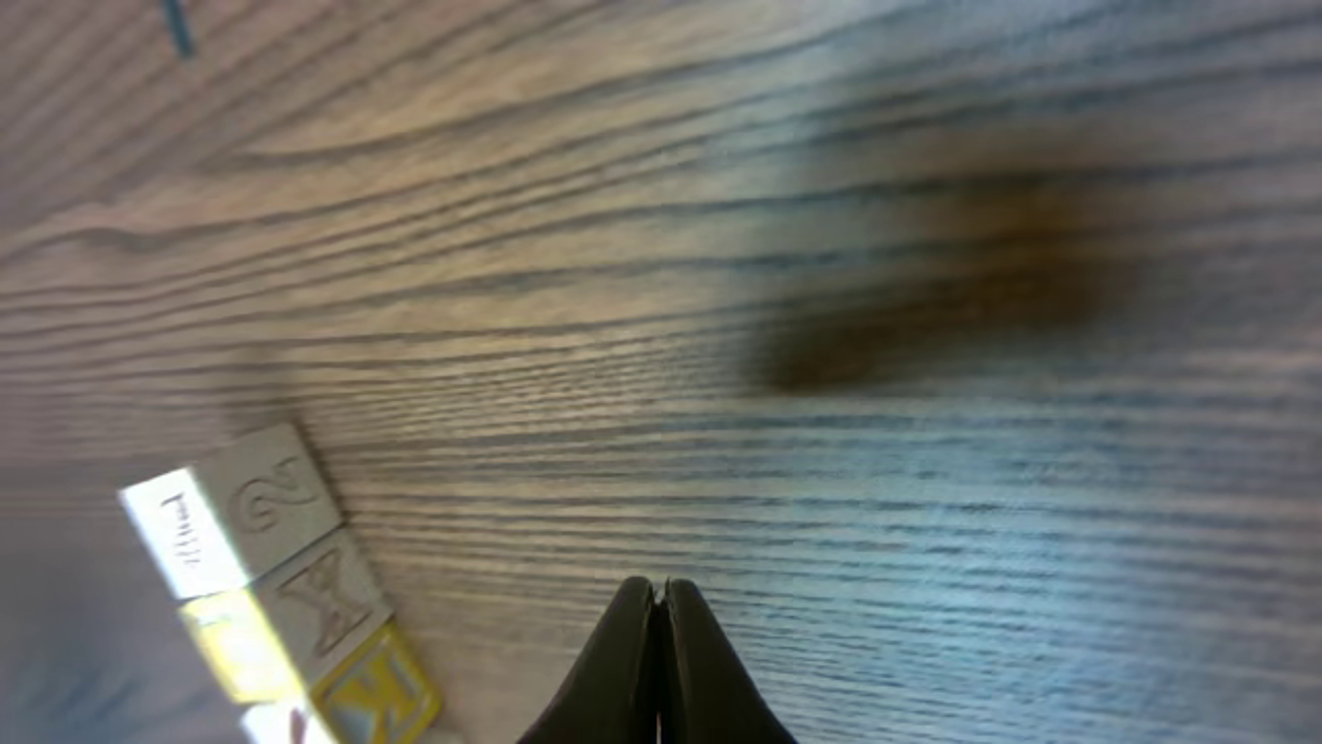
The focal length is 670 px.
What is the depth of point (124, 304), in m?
0.184
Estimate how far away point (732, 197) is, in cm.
11.2
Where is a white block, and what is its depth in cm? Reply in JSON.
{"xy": [232, 513], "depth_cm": 15.2}
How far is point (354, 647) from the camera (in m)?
0.169
